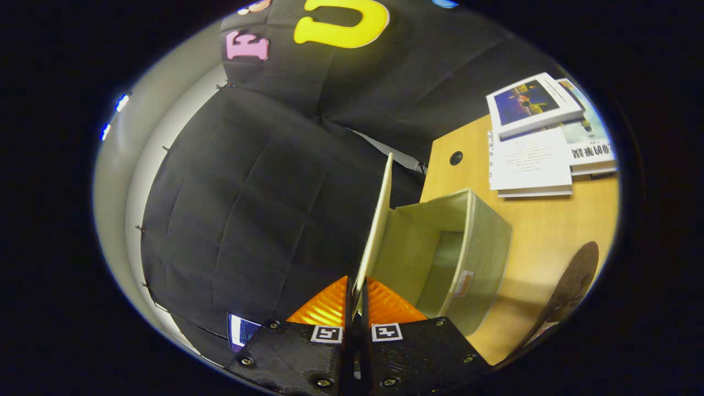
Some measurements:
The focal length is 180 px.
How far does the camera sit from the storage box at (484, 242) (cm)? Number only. 20.7
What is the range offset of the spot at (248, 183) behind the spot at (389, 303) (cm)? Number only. 65.1
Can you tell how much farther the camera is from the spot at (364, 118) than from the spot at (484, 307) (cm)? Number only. 58.1
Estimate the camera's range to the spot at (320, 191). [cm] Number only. 86.0
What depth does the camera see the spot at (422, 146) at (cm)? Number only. 80.9
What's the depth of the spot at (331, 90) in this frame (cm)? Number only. 64.8
